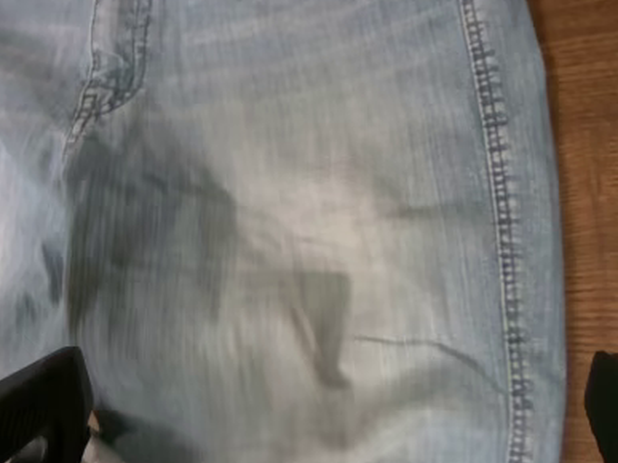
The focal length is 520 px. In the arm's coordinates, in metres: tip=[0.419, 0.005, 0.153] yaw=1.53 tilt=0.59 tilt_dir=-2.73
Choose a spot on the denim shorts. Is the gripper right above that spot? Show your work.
Denim shorts: at (203, 163)
Going straight down, the gripper lands at: (445, 288)
Error right in the picture ~ -0.137 m
Error up in the picture ~ 0.065 m
Picture right, in the arm's axes = (cos(yaw), sin(yaw)) = (cos(1.53), sin(1.53)) = (0.041, 0.999)
Picture up, in the arm's axes = (-sin(yaw), cos(yaw)) = (-0.999, 0.041)
Move = error right * picture right + error up * picture up = -0.137 * (0.041, 0.999) + 0.065 * (-0.999, 0.041) = (-0.071, -0.134) m
New position = tip + move = (0.419, 0.005) + (-0.071, -0.134) = (0.348, -0.129) m
Distance to move = sqrt((-0.071)**2 + (-0.134)**2) = 0.152 m
Lined up (within 0.02 m)? 0.152 >= 0.02, so no
